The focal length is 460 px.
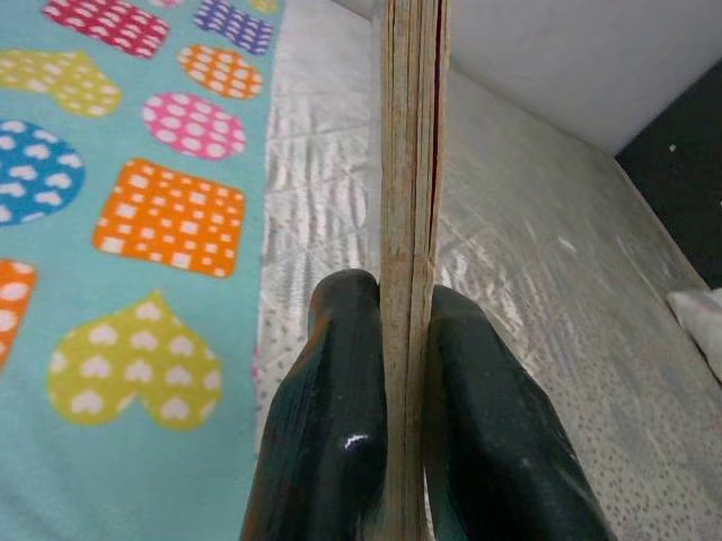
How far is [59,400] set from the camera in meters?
0.33

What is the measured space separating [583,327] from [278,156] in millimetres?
570

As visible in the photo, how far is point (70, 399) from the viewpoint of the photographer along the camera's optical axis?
0.34 m

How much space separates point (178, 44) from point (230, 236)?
37.6cm

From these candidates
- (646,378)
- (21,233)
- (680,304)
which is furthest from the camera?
(680,304)

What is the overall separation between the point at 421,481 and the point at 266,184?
0.55 m

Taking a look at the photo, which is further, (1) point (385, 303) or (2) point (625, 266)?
(2) point (625, 266)

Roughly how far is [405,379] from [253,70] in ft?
2.56

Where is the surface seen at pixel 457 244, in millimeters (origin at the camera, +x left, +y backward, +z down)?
(-147, -739, -45)

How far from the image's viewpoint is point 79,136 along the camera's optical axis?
48.9 cm

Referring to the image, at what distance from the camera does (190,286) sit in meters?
0.44

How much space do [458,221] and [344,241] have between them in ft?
0.87

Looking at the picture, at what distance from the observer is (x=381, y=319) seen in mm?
81

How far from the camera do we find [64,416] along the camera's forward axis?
32.7 cm

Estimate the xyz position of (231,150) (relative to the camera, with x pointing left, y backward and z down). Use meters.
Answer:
(0.175, -0.600, -0.159)

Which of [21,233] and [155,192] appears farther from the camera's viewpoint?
[155,192]

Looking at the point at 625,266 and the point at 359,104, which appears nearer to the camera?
the point at 359,104

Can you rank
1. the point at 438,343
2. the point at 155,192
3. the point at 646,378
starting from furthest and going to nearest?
the point at 646,378
the point at 155,192
the point at 438,343

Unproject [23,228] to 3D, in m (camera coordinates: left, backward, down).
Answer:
(0.297, -0.397, -0.038)

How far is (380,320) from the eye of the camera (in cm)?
8.1

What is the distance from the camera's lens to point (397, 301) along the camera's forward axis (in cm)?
8.0

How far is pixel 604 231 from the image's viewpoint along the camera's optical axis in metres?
1.12

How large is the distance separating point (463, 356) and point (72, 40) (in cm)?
70.5
